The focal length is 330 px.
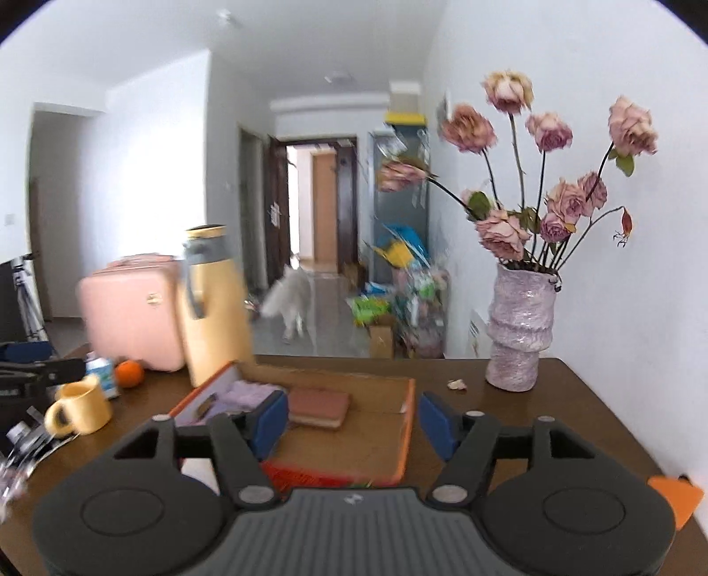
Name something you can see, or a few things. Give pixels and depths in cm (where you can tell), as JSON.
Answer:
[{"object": "brown table", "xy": [553, 412]}, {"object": "yellow mug", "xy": [82, 410], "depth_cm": 41.3}]

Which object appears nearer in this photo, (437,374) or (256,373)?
(256,373)

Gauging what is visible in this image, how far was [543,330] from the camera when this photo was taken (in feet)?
1.742

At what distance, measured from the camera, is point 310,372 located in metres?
0.556

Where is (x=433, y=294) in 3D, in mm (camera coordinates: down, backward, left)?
(-147, -2103, -515)

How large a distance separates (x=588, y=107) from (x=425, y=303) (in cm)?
175.7

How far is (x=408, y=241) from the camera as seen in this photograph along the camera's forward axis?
261.0 cm

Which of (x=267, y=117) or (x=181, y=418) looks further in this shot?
(x=267, y=117)

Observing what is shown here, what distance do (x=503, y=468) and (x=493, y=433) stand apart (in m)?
0.397

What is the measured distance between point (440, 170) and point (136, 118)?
2.948 meters

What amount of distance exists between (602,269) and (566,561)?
0.720 m

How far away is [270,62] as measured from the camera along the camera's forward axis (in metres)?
2.594

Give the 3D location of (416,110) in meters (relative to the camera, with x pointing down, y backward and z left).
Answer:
(-2.352, -3.158, -0.697)

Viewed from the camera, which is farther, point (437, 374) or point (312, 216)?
point (312, 216)

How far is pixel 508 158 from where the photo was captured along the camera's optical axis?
1037 mm

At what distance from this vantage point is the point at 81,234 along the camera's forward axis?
265.7 centimetres

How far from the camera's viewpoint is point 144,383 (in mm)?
608

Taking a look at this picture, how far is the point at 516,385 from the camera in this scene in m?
0.580
